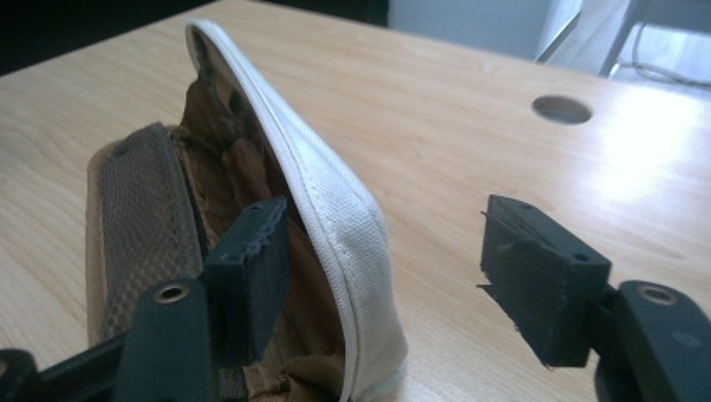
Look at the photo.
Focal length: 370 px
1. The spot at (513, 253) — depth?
Maybe 83 millimetres.
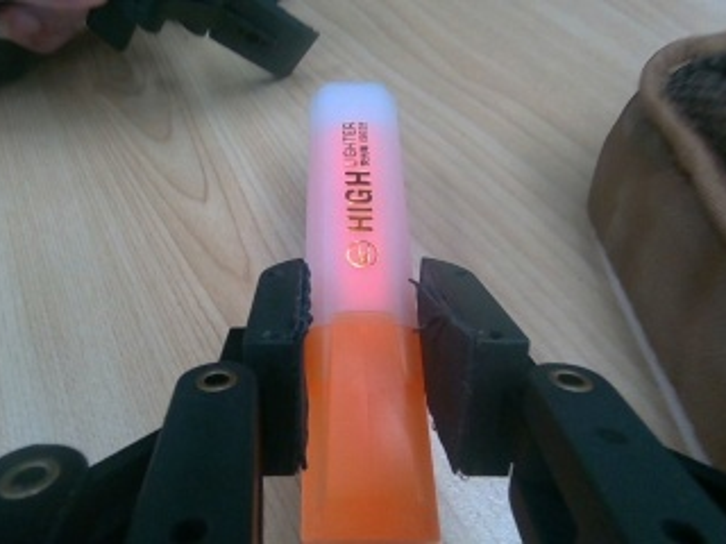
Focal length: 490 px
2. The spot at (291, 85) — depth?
Maybe 213 millimetres.
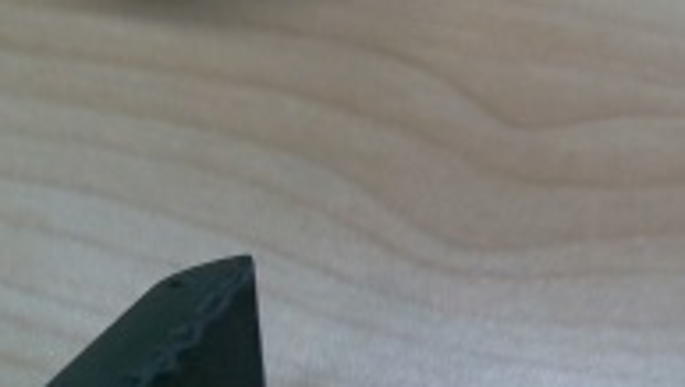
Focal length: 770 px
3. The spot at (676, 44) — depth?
Maybe 134 millimetres.
